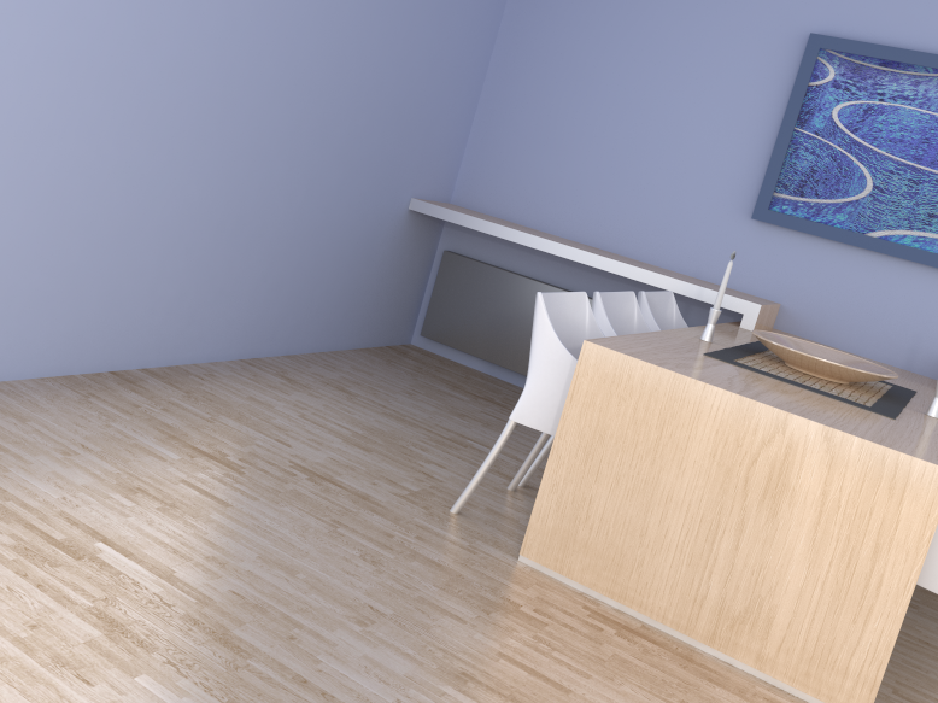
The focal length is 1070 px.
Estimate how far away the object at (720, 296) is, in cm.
393.2
